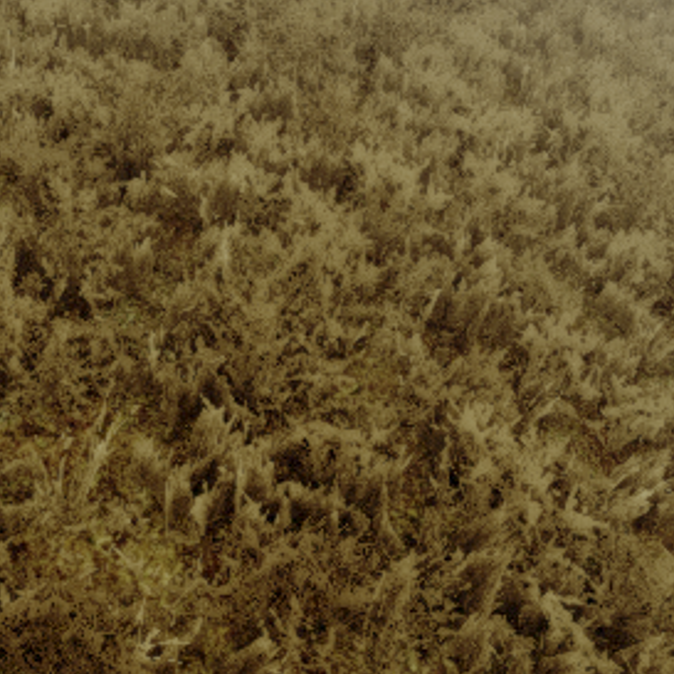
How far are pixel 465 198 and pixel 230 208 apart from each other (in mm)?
1625

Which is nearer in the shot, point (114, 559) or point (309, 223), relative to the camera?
point (114, 559)

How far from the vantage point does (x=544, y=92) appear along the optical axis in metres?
6.08

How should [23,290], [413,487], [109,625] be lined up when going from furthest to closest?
1. [413,487]
2. [23,290]
3. [109,625]

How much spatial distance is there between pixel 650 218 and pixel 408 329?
2.14m

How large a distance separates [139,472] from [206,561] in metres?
0.45

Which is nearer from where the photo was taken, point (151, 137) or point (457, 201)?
point (151, 137)

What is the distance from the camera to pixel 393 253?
4681 mm

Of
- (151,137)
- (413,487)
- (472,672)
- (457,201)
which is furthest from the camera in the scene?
(457,201)

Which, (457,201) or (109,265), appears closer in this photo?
(109,265)

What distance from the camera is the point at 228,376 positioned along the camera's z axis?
3.88 m

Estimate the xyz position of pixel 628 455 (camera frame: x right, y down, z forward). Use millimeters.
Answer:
(1531, 572, 4384)

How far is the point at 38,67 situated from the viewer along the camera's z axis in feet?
15.7

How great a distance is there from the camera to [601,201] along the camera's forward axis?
5.85m

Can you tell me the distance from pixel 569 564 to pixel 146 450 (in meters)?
1.77

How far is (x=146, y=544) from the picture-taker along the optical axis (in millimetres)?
3415

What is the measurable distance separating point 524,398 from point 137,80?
2.81 m

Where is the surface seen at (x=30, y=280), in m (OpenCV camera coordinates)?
(-1.37, -0.28, 3.56)

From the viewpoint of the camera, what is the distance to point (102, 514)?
135 inches

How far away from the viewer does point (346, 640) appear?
3.40 meters

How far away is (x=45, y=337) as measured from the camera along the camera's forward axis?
3459 millimetres

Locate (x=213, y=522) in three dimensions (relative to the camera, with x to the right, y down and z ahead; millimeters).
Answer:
(-518, 730, 3547)

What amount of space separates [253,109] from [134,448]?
268 centimetres
